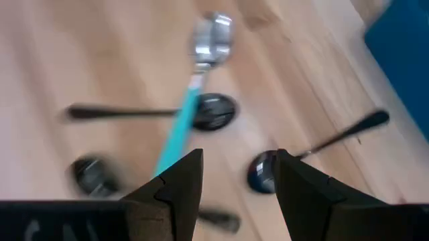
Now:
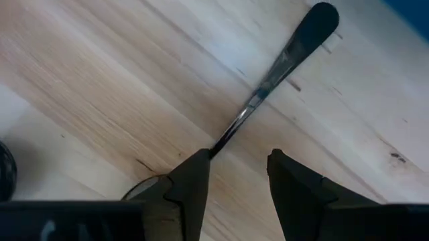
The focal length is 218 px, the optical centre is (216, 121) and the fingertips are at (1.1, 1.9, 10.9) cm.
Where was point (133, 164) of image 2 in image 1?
[269, 140]
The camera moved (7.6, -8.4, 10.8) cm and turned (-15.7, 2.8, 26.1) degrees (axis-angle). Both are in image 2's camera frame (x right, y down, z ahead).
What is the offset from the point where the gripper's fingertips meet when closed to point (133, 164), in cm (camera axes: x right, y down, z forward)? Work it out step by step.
In image 1: (269, 140)
Lens distortion: small
Without the rotation = (269, 140) rotated by (15.7, -2.8, -26.1) degrees = (249, 58)
Parallax in x = 249 − 133 = 116 px
Pixels from centre = 249 − 216 = 33 px
Depth = (focal length × move right − pixels from centre × move ahead) ÷ parallax = (218 × 7.6 − 33 × 10.8) ÷ 116 = (1656.8 − 356.4) ÷ 116 = 1300.4 ÷ 116 = 11.2 cm
Right of the camera = (x − centre x) × depth ÷ focal length = (133 − 216) × 11.2 ÷ 218 = -4.3 cm
Down from the camera = (y − centre y) × depth ÷ focal length = (164 − 121) × 11.2 ÷ 218 = 2.2 cm
Offset = (right, down, depth) − fingertips = (-4.3, 2.2, 11.2) − (1.1, 1.9, 10.9) = (-5.4, 0.3, 0.3) cm
Would closing now pinch that exact spot? no
